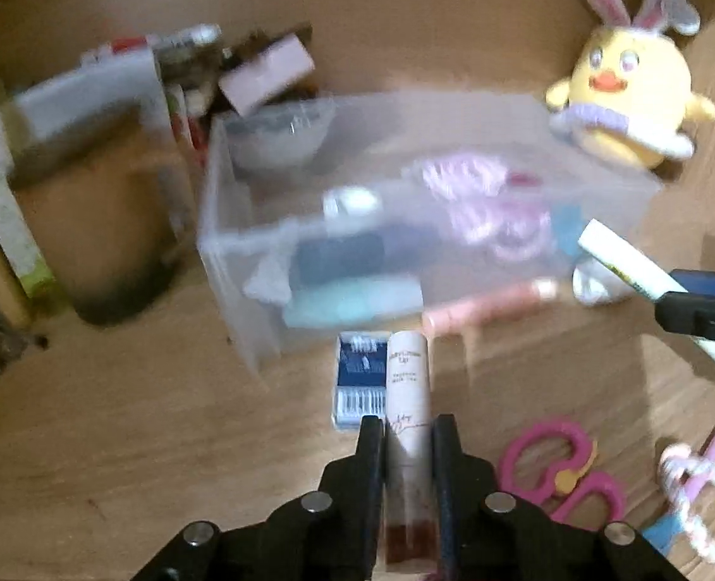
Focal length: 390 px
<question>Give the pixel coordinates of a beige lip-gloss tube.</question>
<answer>(408, 403)</answer>
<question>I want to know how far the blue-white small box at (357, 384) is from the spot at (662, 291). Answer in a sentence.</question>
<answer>As the crow flies, the blue-white small box at (357, 384) to the spot at (662, 291) is 0.144 metres.</answer>
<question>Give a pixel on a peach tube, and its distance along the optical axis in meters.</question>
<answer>(487, 308), 0.194 metres</answer>
